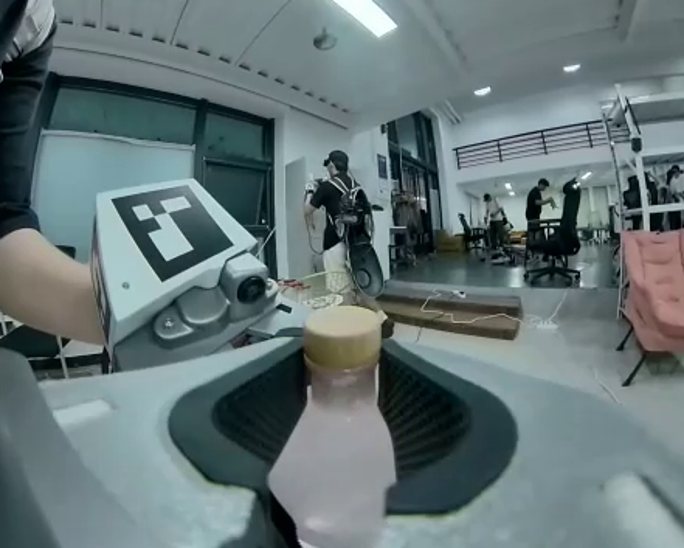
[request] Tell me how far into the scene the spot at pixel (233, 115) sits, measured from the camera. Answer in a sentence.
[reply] The distance from the camera to the spot at pixel (233, 115) is 232.5 cm.
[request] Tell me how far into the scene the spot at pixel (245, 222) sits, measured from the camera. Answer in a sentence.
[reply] The distance from the camera to the spot at pixel (245, 222) is 273.7 cm.
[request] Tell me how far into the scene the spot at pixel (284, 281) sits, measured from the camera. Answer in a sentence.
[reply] The distance from the camera to the spot at pixel (284, 281) is 266.9 cm.
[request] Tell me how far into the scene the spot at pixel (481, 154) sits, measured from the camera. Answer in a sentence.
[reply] The distance from the camera to the spot at pixel (481, 154) is 443.5 cm.
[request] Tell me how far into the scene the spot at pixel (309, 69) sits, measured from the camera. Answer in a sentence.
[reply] The distance from the camera to the spot at pixel (309, 69) is 200.7 cm.
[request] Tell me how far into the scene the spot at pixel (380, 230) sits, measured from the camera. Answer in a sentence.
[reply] The distance from the camera to the spot at pixel (380, 230) is 326.4 cm.
